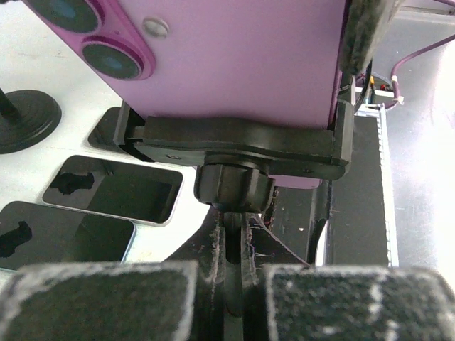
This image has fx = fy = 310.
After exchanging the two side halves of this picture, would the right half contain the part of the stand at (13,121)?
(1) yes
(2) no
1
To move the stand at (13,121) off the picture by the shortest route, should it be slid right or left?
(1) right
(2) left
2
